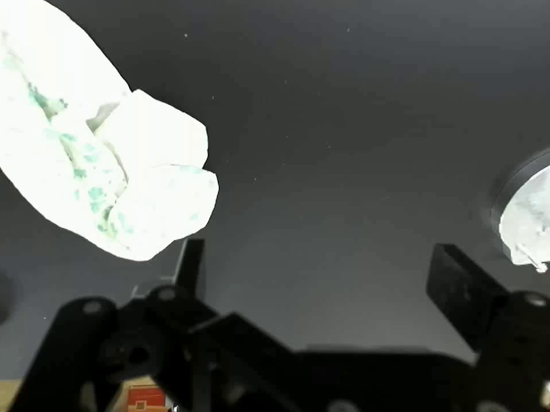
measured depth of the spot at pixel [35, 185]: 0.34 m
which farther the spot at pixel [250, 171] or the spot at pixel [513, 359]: the spot at pixel [250, 171]
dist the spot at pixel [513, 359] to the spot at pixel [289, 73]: 0.35 m
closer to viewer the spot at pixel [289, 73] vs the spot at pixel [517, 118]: the spot at pixel [289, 73]
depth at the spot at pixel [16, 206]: 0.41 m
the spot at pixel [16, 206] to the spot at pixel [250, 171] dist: 0.24 m
